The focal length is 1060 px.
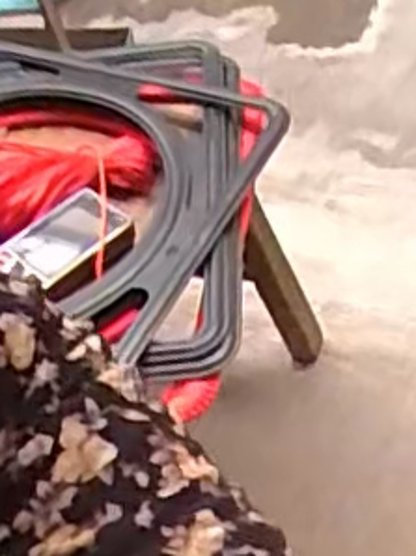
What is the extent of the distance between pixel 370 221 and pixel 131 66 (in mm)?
473

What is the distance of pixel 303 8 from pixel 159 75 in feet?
2.837

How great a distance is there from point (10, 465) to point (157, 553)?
52mm

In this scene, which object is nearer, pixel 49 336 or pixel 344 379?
pixel 49 336

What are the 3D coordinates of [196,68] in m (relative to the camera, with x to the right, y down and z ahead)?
(-0.009, -0.171, 0.866)

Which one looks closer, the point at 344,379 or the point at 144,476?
the point at 144,476

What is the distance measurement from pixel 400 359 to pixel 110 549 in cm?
80.6

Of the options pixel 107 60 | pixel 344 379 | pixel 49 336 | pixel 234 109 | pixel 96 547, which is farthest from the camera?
pixel 344 379

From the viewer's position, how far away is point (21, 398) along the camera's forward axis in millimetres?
320

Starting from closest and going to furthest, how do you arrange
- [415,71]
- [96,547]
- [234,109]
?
1. [96,547]
2. [234,109]
3. [415,71]

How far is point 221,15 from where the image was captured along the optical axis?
1.634 m

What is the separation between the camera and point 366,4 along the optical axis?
1.659 metres

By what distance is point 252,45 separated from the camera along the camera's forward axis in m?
1.573

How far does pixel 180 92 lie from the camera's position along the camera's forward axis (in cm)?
86.3

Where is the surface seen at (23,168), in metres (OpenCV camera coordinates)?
(-0.133, -0.080, 0.784)

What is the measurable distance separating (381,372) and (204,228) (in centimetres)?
41.0

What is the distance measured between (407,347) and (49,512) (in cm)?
81.2

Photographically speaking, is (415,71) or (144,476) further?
(415,71)

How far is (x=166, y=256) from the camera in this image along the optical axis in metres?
0.714

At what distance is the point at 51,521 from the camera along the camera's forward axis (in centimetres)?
30.3

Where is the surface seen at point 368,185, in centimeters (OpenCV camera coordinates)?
(20.2, -11.6, 131.7)

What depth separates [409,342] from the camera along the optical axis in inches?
42.80

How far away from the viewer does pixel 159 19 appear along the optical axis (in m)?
1.609
